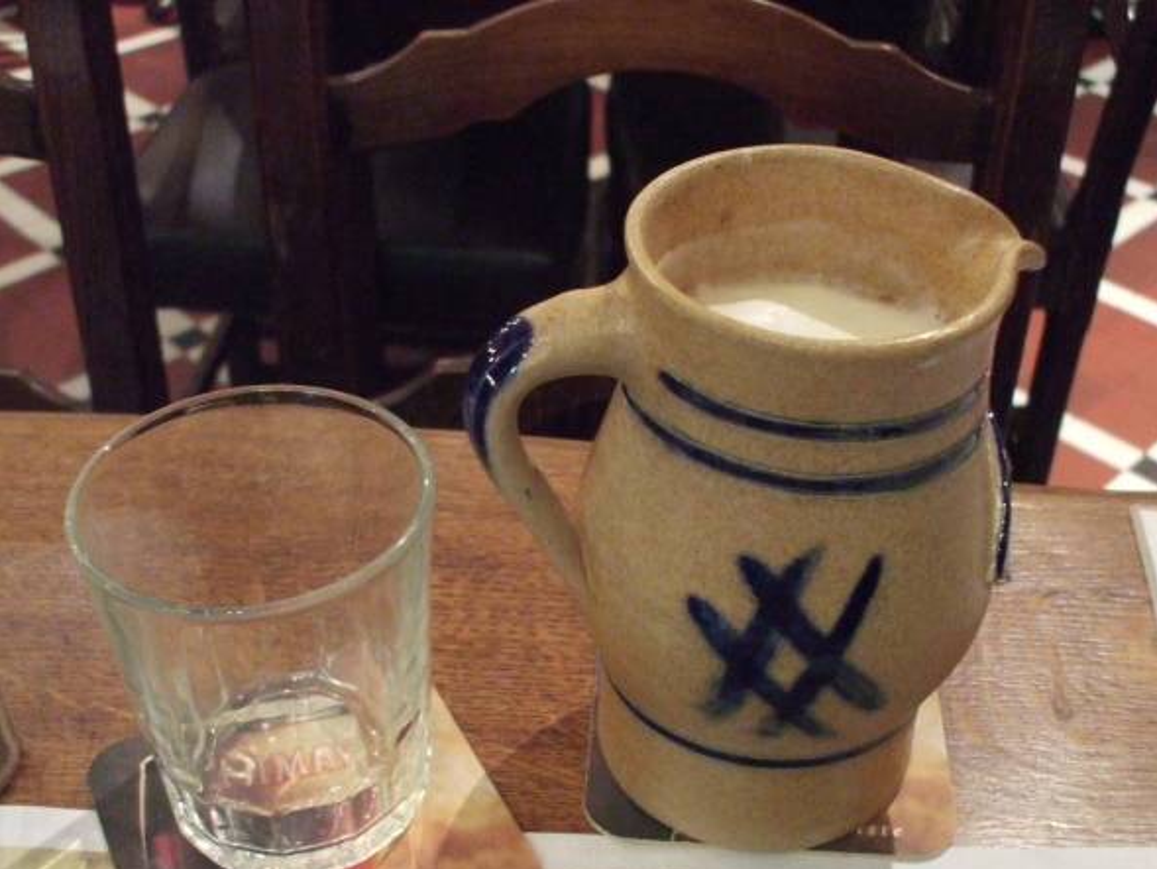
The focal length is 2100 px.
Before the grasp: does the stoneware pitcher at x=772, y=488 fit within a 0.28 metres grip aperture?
Yes
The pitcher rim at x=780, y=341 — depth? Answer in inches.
16.2 inches
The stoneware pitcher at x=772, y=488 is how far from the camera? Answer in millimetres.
427 millimetres
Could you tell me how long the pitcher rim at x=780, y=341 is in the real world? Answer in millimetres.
85 millimetres
